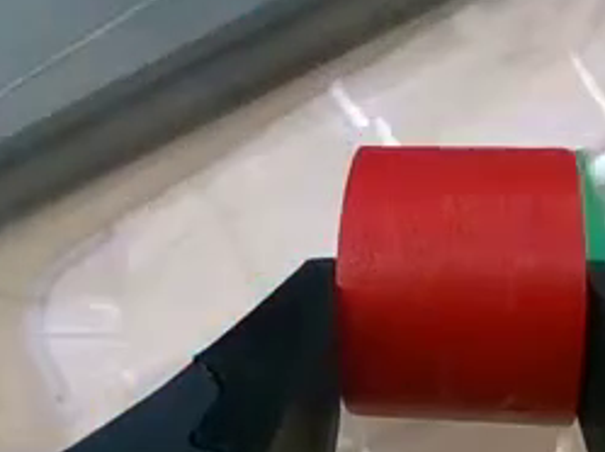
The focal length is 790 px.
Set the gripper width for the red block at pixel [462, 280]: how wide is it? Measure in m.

0.029 m

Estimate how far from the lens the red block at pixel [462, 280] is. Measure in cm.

9.3 cm

